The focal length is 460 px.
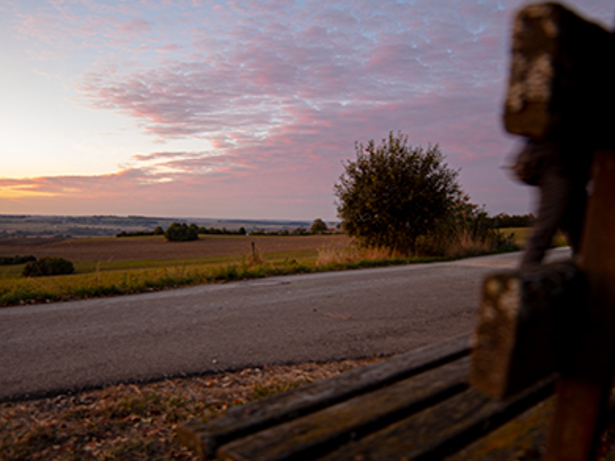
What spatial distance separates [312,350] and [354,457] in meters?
3.60

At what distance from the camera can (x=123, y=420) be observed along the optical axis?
3.17m

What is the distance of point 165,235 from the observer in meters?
44.9

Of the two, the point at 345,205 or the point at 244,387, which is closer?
the point at 244,387

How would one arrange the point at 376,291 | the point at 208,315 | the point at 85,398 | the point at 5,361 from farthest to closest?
1. the point at 376,291
2. the point at 208,315
3. the point at 5,361
4. the point at 85,398

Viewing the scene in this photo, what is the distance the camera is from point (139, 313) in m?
6.49

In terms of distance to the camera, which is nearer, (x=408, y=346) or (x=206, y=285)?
(x=408, y=346)

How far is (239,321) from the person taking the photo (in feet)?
19.7

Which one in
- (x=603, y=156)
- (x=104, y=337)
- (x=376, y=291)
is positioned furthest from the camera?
(x=376, y=291)

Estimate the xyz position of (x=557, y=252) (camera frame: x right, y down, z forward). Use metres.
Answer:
(8.10, 0.79, 15.49)

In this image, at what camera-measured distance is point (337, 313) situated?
21.2 ft

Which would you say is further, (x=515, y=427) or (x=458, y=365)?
(x=458, y=365)

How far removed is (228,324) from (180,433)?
4.61 m

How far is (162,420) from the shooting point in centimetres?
319

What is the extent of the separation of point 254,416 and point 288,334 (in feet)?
13.0

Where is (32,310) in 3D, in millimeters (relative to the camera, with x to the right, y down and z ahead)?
(-4219, 1247, 6770)

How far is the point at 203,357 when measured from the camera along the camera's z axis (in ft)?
14.8

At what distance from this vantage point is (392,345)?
4.97m

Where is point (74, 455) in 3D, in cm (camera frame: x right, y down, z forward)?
(-144, 140, 271)

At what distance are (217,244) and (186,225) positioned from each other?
10533 mm

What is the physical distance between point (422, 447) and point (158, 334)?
4.67 meters

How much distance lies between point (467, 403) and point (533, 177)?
779mm

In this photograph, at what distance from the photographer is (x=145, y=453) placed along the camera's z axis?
277 centimetres
